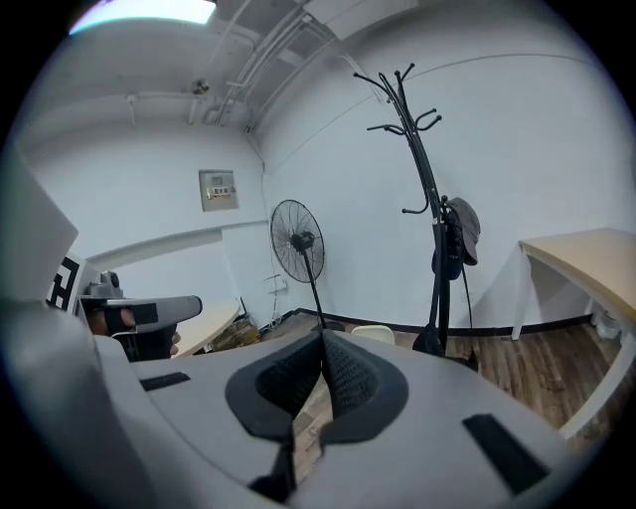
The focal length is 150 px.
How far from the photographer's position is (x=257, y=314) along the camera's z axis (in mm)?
1975

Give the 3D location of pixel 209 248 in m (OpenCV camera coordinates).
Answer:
(-1.438, -0.110, 1.687)

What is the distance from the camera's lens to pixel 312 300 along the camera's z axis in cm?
214.5

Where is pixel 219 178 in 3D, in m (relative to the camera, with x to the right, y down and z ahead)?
(-1.378, -1.058, 1.686)

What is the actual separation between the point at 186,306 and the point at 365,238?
1.425 metres

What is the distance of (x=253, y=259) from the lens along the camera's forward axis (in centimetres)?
203.5

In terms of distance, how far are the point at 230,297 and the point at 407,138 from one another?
2.328 meters

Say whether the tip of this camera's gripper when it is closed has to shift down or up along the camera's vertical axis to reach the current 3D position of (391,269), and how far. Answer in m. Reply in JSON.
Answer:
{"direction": "down", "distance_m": 0.070}

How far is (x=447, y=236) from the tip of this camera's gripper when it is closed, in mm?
688

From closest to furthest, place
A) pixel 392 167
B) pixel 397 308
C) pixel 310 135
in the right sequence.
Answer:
pixel 392 167 → pixel 397 308 → pixel 310 135

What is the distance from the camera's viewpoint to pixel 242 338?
1.556 metres

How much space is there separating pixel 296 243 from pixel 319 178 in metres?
0.774

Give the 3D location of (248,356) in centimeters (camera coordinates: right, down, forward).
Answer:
(-3.6, 4.9, 6.3)

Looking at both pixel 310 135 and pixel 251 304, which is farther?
pixel 251 304

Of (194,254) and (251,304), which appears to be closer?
(194,254)

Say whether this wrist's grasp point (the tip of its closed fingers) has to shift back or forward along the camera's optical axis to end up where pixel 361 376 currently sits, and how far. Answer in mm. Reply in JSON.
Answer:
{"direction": "back", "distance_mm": 44}

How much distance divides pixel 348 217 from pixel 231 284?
171.2 cm

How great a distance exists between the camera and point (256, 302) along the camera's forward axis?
1994 mm

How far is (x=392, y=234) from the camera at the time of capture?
4.076 ft

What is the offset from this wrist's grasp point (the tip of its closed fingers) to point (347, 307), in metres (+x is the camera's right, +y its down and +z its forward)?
(0.322, 0.559, 1.636)

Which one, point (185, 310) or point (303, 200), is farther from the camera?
point (303, 200)

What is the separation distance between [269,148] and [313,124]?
0.878 meters

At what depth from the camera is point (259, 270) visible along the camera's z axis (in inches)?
81.66

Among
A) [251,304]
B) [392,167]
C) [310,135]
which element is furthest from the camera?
[251,304]

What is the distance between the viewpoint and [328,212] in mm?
1609

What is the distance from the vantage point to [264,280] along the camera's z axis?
2109 mm

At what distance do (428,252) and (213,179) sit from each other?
256.7 cm
